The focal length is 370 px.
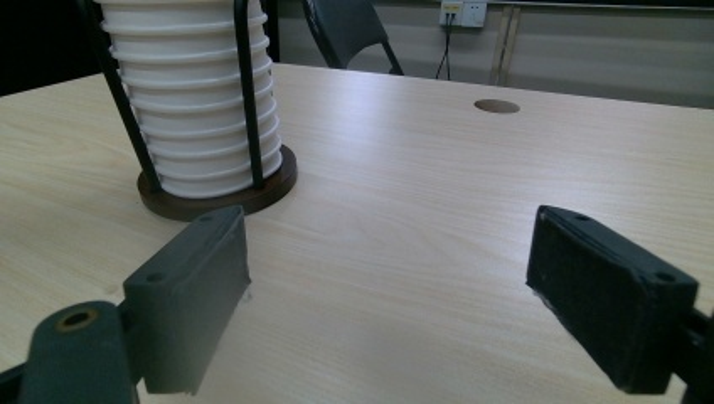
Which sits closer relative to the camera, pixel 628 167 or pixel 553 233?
pixel 553 233

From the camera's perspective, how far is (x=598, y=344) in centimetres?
7.6

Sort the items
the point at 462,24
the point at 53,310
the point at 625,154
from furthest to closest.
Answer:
1. the point at 462,24
2. the point at 625,154
3. the point at 53,310

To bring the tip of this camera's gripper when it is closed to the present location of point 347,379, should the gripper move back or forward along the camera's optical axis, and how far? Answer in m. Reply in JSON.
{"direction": "forward", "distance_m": 0.026}

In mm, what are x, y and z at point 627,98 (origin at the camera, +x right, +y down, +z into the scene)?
(1011, -384, 1354)

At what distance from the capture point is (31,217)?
0.226 meters

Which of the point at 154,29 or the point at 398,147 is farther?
the point at 398,147

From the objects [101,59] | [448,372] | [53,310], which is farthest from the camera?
[101,59]

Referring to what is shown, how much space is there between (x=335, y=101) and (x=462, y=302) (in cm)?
30.6

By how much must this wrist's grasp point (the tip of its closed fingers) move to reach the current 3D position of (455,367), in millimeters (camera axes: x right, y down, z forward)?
(30, 59, 30)

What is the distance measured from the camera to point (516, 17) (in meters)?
1.364

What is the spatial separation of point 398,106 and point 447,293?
0.901 ft

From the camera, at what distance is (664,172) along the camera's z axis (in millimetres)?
279

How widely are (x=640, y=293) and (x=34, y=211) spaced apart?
308 mm

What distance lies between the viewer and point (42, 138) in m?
0.332

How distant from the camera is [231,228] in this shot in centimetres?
9.0

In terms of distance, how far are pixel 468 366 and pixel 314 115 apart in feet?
0.985

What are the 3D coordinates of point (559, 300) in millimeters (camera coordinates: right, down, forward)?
(49, 24, 88)

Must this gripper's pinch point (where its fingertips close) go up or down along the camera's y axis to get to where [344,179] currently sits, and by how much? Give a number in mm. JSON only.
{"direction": "up", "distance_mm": 23}

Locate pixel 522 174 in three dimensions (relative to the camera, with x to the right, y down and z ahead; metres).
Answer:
(0.126, -0.021, 0.276)

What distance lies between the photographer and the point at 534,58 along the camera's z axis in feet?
4.626

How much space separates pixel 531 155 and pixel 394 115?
14.3cm

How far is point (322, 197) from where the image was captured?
247 mm

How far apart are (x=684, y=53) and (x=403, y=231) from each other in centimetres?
157.8

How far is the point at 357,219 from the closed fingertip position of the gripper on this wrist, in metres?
0.114

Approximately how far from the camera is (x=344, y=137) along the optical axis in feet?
1.101

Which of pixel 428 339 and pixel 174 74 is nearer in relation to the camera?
pixel 428 339
